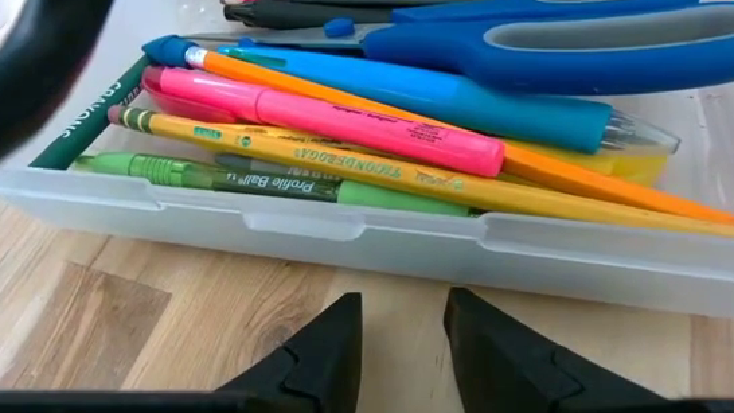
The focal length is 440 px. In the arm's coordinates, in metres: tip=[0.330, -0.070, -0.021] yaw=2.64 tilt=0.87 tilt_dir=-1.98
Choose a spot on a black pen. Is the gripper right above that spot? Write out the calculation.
Black pen: pixel (265, 12)
Spot straight below the gripper: (409, 313)
Gap right in the image ≈ -0.041 m
Gap up in the image ≈ 0.091 m
Image right, in the arm's axes = (cos(yaw), sin(yaw)) = (cos(2.64), sin(2.64)) = (-0.877, 0.481)
Image up, in the arm's axes = (-sin(yaw), cos(yaw)) = (-0.481, -0.877)
Move = gap right * image right + gap up * image up = -0.041 * (-0.877, 0.481) + 0.091 * (-0.481, -0.877) = (-0.008, -0.100) m
Target = tip + move = (0.330, -0.070) + (-0.008, -0.100) = (0.322, -0.170) m
Length of the move = sqrt((-0.008)^2 + (-0.100)^2) = 0.100 m
Lined up (within 0.02 m)? 0.100 >= 0.02, so no
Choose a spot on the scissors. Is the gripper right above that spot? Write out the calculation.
Scissors: pixel (528, 58)
Spot straight below the gripper: (409, 313)
Gap right in the image ≈ 0.026 m
Gap up in the image ≈ 0.032 m
Image right, in the arm's axes = (cos(yaw), sin(yaw)) = (cos(2.64), sin(2.64)) = (-0.877, 0.481)
Image up, in the arm's axes = (-sin(yaw), cos(yaw)) = (-0.481, -0.877)
Move = gap right * image right + gap up * image up = 0.026 * (-0.877, 0.481) + 0.032 * (-0.481, -0.877) = (-0.038, -0.016) m
Target = tip + move = (0.330, -0.070) + (-0.038, -0.016) = (0.292, -0.086) m
Length of the move = sqrt((-0.038)^2 + (-0.016)^2) = 0.041 m
Lined up (within 0.02 m)? 0.041 >= 0.02, so no
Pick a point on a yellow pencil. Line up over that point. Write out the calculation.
Yellow pencil: pixel (490, 194)
Spot straight below the gripper: (409, 313)
Gap right in the image ≈ 0.018 m
Gap up in the image ≈ 0.013 m
Image right, in the arm's axes = (cos(yaw), sin(yaw)) = (cos(2.64), sin(2.64)) = (-0.877, 0.481)
Image up, in the arm's axes = (-sin(yaw), cos(yaw)) = (-0.481, -0.877)
Move = gap right * image right + gap up * image up = 0.018 * (-0.877, 0.481) + 0.013 * (-0.481, -0.877) = (-0.022, -0.003) m
Target = tip + move = (0.330, -0.070) + (-0.022, -0.003) = (0.308, -0.073) m
Length of the move = sqrt((-0.022)^2 + (-0.003)^2) = 0.022 m
Already lined up (within 0.02 m)? 0.022 >= 0.02, so no
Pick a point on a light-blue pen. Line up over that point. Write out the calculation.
Light-blue pen: pixel (573, 124)
Spot straight below the gripper: (409, 313)
Gap right in the image ≈ 0.035 m
Gap up in the image ≈ 0.025 m
Image right, in the arm's axes = (cos(yaw), sin(yaw)) = (cos(2.64), sin(2.64)) = (-0.877, 0.481)
Image up, in the arm's axes = (-sin(yaw), cos(yaw)) = (-0.481, -0.877)
Move = gap right * image right + gap up * image up = 0.035 * (-0.877, 0.481) + 0.025 * (-0.481, -0.877) = (-0.043, -0.005) m
Target = tip + move = (0.330, -0.070) + (-0.043, -0.005) = (0.287, -0.075) m
Length of the move = sqrt((-0.043)^2 + (-0.005)^2) = 0.043 m
Already lined up (within 0.02 m)? 0.043 >= 0.02, so no
